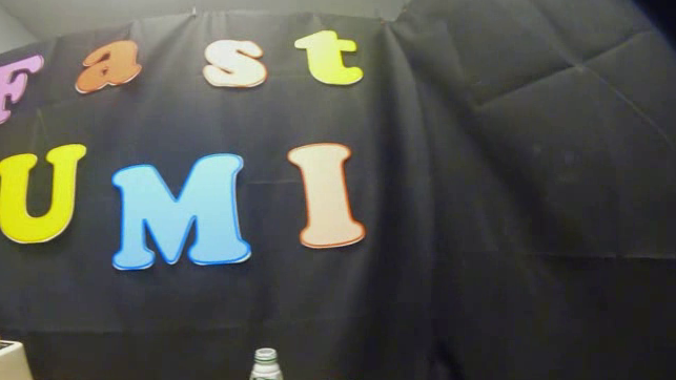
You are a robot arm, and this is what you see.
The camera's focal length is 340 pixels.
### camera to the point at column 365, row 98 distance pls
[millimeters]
1032 millimeters

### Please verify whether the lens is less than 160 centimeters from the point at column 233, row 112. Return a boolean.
true

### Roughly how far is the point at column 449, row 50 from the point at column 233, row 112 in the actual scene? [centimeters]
68.5 centimeters

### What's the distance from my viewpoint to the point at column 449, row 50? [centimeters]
93.4 centimeters

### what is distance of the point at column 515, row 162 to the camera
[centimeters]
74.4 centimeters

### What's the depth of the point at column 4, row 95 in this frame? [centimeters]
78.7 centimeters

